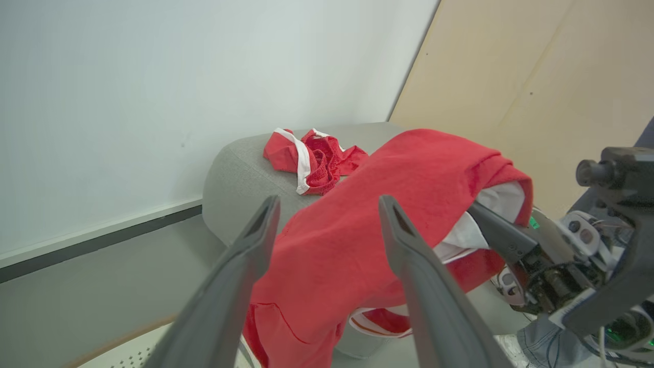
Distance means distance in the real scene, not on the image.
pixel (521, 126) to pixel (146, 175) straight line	154 cm
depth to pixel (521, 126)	118 cm
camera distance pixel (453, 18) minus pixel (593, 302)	105 cm
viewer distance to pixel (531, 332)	64 cm
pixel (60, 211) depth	48 cm
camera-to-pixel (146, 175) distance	59 cm
